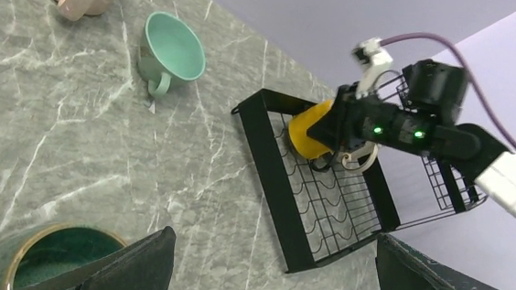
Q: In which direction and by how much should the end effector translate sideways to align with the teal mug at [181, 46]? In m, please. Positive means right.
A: -0.144
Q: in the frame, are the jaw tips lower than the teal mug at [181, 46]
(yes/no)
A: Yes
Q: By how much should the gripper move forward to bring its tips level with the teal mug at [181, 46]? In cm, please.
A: 38.1
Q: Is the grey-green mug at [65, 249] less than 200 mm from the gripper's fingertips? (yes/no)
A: No
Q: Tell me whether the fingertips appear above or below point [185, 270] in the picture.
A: Above
